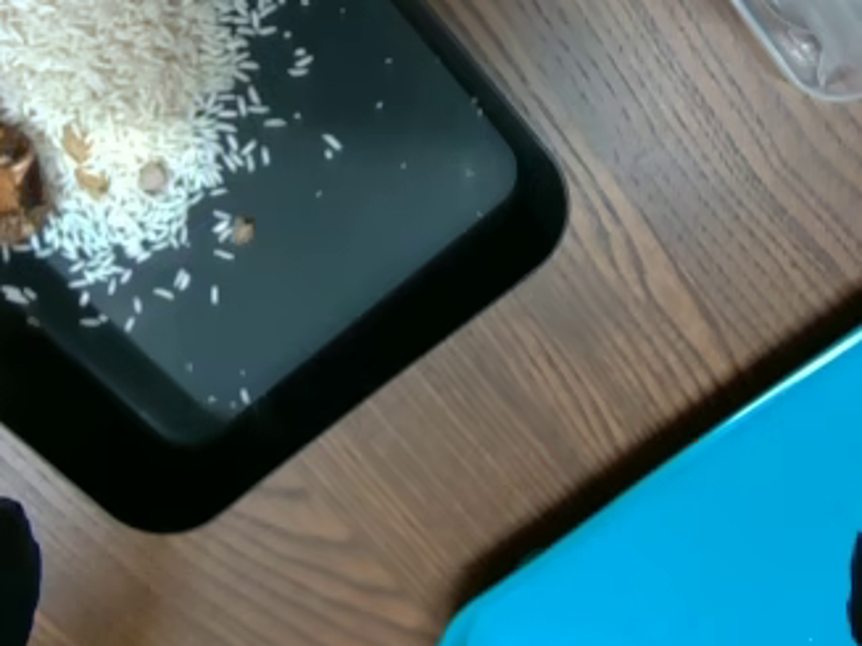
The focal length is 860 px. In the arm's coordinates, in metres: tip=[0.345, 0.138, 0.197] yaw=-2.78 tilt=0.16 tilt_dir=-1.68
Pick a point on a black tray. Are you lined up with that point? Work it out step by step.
Black tray: pixel (407, 228)
Spot straight below the gripper: (405, 159)
Error right in the image ≈ 0.001 m
Error up in the image ≈ -0.024 m
Image right, in the arm's axes = (cos(yaw), sin(yaw)) = (cos(-2.78), sin(-2.78)) = (-0.935, -0.354)
Image up, in the arm's axes = (-sin(yaw), cos(yaw)) = (0.354, -0.935)
Move = error right × image right + error up × image up = 0.001 × (-0.935, -0.354) + (-0.024) × (0.354, -0.935) = (-0.009, 0.022) m
New position = tip + move = (0.345, 0.138) + (-0.009, 0.022) = (0.336, 0.160) m
Distance to move = √((-0.009)² + 0.022²) = 0.024 m
Lined up (within 0.02 m)? 0.024 ≥ 0.02, so no
